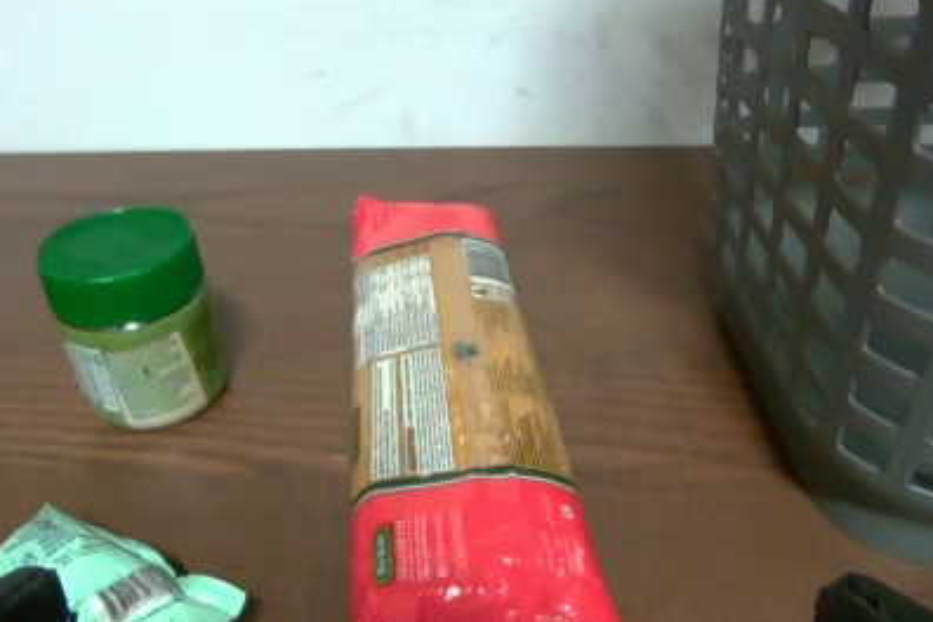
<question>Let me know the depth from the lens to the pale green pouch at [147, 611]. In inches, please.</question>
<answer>~9.5 in.</answer>
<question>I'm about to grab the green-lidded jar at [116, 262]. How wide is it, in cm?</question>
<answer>~6.1 cm.</answer>
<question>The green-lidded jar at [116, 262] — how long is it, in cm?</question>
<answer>~10.0 cm.</answer>
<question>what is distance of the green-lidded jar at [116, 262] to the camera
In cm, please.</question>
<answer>~31.6 cm.</answer>
